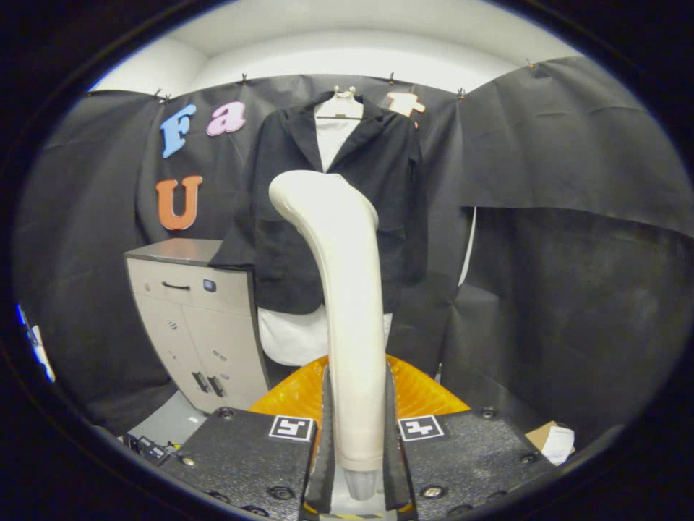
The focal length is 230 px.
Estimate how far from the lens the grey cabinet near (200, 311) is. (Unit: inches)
23.1 inches
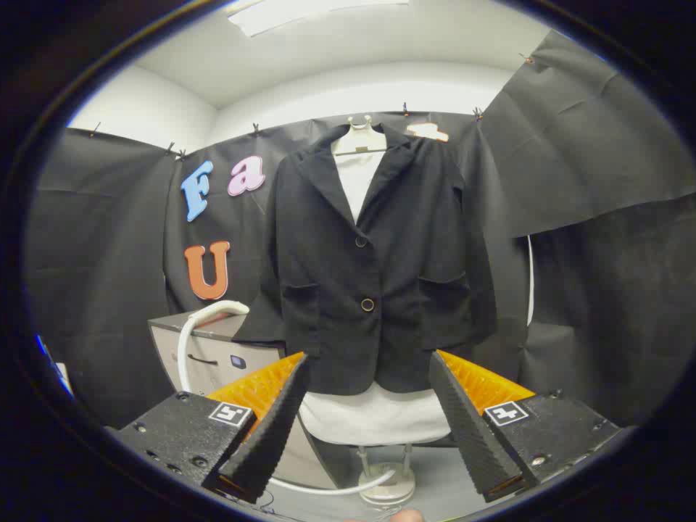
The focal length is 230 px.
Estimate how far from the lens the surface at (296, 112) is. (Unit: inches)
41.3 inches
